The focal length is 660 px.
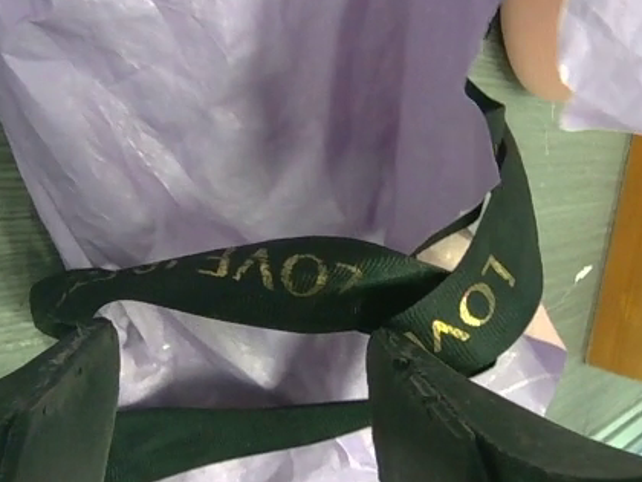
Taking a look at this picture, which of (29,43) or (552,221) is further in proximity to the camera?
(552,221)

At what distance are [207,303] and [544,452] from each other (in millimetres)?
84

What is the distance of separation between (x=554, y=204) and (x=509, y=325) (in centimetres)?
31.0

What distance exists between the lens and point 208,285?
0.14m

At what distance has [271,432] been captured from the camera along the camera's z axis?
181 mm

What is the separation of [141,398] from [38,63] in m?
0.09

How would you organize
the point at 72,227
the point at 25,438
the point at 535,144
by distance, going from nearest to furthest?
the point at 25,438 < the point at 72,227 < the point at 535,144

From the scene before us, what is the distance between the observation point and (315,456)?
0.633 ft

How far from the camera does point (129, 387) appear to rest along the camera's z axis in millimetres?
176

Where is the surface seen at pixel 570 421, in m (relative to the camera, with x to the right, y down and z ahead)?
(0.200, 0.146, 0.553)

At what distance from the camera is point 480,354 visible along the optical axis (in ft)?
0.49

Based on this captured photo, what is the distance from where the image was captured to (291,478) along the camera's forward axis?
193 millimetres

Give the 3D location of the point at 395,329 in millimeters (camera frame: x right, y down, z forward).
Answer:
(15, 18, 136)

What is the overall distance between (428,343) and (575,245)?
37.4cm

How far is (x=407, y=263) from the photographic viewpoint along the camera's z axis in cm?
14.2

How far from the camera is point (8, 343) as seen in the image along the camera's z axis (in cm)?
18.0

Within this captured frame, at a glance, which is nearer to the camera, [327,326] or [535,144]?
[327,326]

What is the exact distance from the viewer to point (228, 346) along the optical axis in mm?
181

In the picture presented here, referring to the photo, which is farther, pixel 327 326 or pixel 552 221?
pixel 552 221

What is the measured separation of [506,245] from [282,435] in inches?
3.10

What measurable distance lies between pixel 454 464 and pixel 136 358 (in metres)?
0.11

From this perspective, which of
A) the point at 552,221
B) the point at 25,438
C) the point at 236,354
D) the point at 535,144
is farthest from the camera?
the point at 552,221

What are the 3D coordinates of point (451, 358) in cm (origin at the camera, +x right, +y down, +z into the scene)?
(2.8, 2.5, 14.5)
